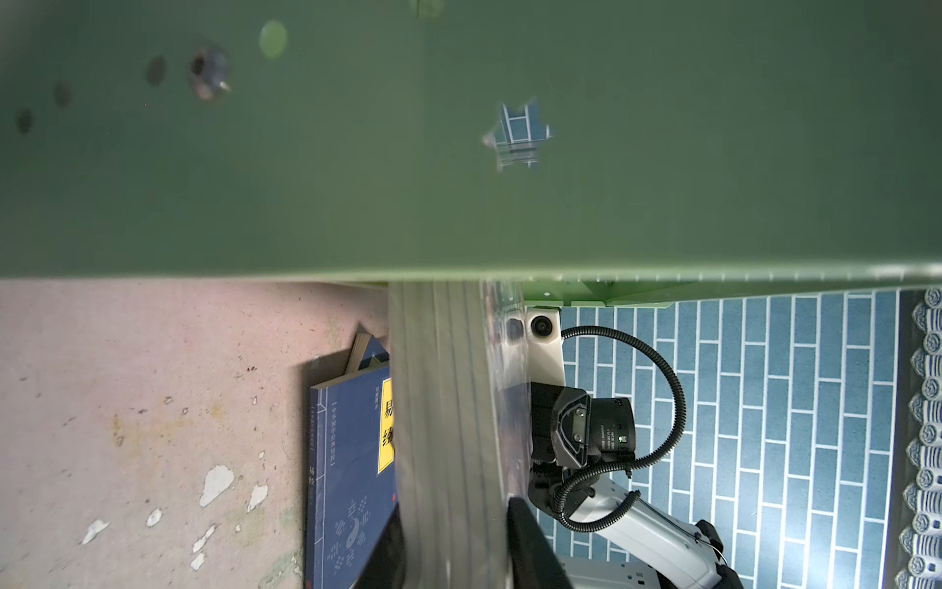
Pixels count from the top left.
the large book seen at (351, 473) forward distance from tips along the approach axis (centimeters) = 14
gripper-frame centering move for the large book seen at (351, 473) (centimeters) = 9 left and 15 down
